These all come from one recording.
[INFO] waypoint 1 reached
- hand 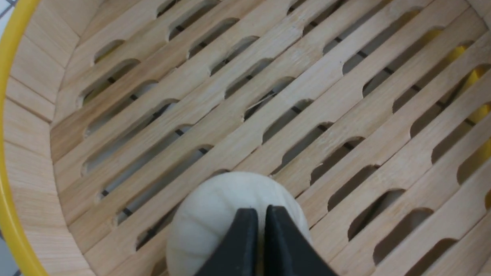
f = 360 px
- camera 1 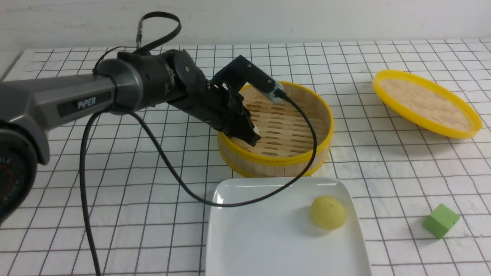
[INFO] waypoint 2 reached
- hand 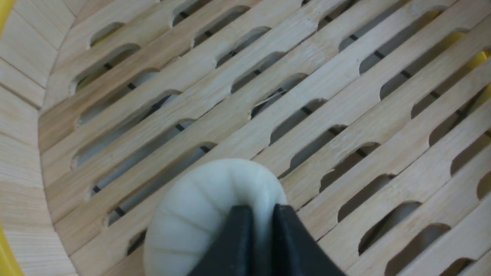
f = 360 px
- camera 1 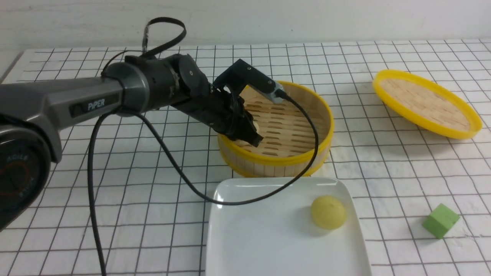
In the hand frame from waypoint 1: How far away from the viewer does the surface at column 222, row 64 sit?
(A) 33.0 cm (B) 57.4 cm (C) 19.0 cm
C
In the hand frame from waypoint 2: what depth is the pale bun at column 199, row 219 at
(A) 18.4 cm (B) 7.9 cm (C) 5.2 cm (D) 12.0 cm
D
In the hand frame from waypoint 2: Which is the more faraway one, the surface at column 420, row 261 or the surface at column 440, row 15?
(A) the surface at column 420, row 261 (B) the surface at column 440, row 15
B
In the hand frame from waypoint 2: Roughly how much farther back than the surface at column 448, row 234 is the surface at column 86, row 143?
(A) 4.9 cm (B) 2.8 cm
B
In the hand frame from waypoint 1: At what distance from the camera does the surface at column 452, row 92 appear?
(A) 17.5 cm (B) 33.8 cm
A
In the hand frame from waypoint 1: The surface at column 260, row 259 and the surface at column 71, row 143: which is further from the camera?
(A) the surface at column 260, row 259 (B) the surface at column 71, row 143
B
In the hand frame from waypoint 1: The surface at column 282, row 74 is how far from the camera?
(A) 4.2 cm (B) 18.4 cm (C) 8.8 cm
B
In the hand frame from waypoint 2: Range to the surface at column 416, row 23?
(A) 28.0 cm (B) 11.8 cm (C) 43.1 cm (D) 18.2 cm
D
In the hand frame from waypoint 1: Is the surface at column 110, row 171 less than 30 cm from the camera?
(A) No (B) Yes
B
